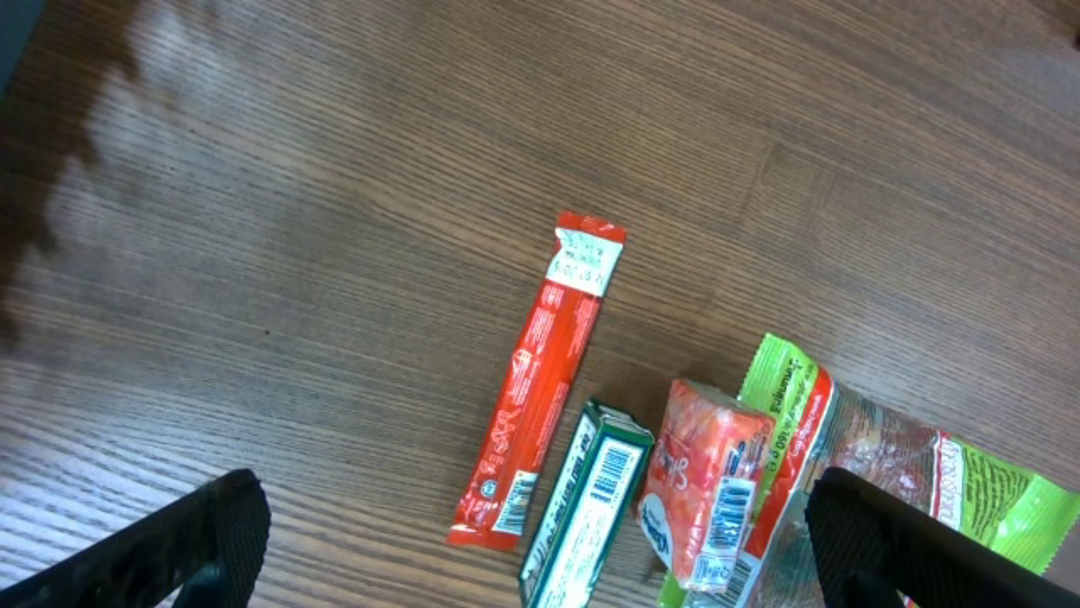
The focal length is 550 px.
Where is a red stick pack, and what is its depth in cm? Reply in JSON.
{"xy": [493, 505], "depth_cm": 24.1}
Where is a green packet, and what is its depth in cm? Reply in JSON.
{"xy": [604, 463], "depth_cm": 22.3}
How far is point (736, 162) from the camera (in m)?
0.253
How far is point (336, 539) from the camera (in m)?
0.241
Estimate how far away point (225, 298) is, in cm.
22.0
